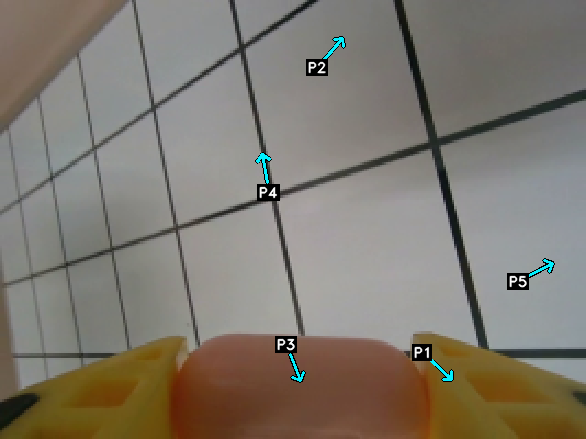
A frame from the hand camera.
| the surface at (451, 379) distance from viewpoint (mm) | 67 |
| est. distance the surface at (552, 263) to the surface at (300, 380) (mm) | 128 |
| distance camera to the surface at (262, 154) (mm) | 231 |
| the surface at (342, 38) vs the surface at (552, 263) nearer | surface at (552, 263) |
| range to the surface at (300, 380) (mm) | 77 |
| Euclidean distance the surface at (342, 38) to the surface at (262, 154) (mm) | 81 |
